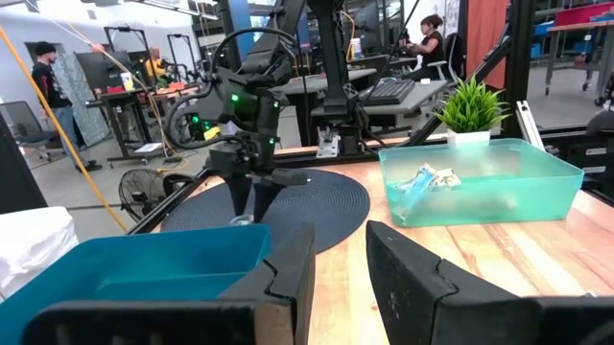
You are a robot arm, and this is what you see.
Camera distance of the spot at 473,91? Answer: I'd say 0.624 m.
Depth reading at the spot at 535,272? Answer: That's 0.341 m.
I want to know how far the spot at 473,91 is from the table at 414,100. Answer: roughly 0.460 m
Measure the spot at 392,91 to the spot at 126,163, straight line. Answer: Roughly 3.768 m.
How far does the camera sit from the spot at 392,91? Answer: I'd estimate 1.156 m.
